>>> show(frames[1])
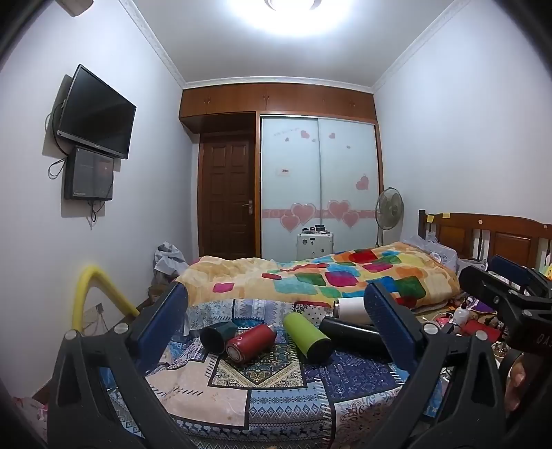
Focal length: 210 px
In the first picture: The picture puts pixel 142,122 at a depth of 57 inches.
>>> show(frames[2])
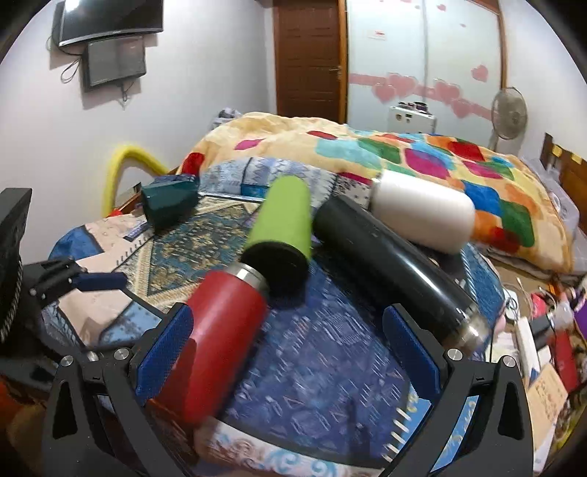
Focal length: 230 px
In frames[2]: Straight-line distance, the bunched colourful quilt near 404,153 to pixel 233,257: 25 inches.
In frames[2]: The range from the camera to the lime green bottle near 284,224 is 8 inches.
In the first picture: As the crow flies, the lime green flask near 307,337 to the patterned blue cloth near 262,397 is 7 inches.
